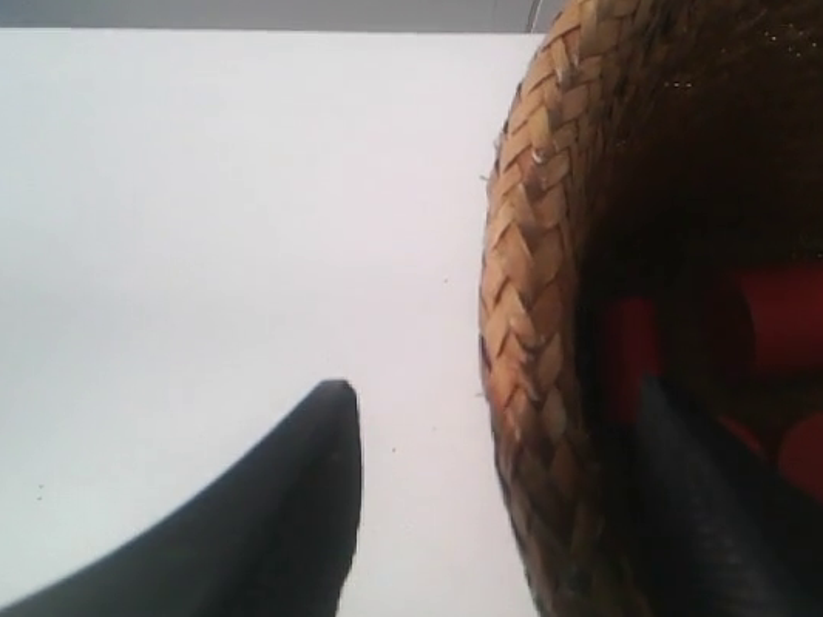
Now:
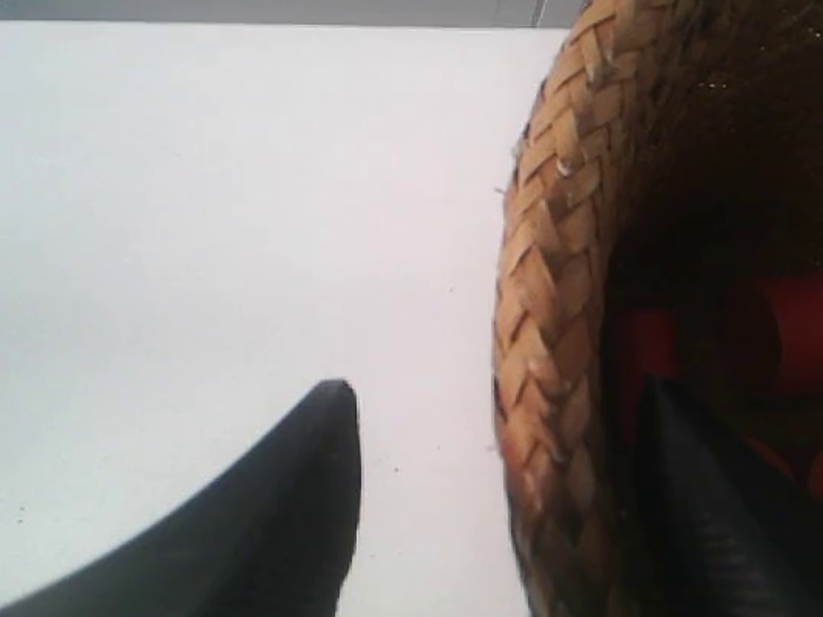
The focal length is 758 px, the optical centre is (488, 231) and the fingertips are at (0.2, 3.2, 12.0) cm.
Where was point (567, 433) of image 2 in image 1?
[543, 378]
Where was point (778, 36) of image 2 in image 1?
[737, 39]
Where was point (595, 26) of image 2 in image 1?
[563, 35]
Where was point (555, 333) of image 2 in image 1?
[531, 296]
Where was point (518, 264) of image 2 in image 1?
[499, 239]
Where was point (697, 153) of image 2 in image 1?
[672, 148]
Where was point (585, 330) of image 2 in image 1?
[558, 294]
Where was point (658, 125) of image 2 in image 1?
[627, 121]
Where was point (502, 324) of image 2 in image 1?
[487, 289]
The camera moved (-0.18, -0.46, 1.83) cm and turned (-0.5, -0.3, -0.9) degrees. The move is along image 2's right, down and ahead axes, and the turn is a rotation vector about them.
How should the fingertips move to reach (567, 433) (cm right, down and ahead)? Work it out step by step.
Match in image 1: (543, 378)
Lens distortion: small
With the camera's turn undone = (543, 378) rotated by (0.5, 0.3, 0.9) degrees = (545, 372)
Shift in y = 372 − 433 = -61 px
Pixels from centre = 372 − 231 = 141 px
Depth = (focal length × move down − pixels from centre × move ahead) / shift = (758 × (-0.46) − 141 × 1.83) / (-61) = (-348.68 − 258.03) / (-61) = -606.71 / (-61) = 9.9 cm
Right of the camera = (x − centre x) × depth / focal length = (567 − 488) × 9.9 / 758 = 1.0 cm
Down from the camera = (y − centre y) × depth / focal length = (433 − 231) × 9.9 / 758 = 2.6 cm
From the fingertips = (right, down, depth) − fingertips = (1.0, 2.6, 9.9) − (0.2, 3.2, 12.0) = (0.8, -0.6, -2.1) cm
Between the fingers? maybe
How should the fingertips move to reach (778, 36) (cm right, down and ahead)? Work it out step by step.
Match in image 1: (737, 39)
Lens distortion: small
With the camera's turn undone = (737, 39) rotated by (0.5, 0.3, 0.9) degrees = (745, 36)
Shift in x = 745 − 778 = -33 px
Pixels from centre = 745 − 488 = 257 px
Depth = (focal length × move right − pixels from centre × move ahead) / shift = (758 × (-0.18) − 257 × 1.83) / (-33) = (-136.44 − 470.31) / (-33) = -606.75 / (-33) = 18.4 cm
Right of the camera = (x − centre x) × depth / focal length = (778 − 488) × 18.4 / 758 = 7.0 cm
Down from the camera = (y − centre y) × depth / focal length = (36 − 231) × 18.4 / 758 = -4.7 cm
From the fingertips = (right, down, depth) − fingertips = (7.0, -4.7, 18.4) − (0.2, 3.2, 12.0) = (6.8, -7.9, 6.4) cm
Between the fingers? no
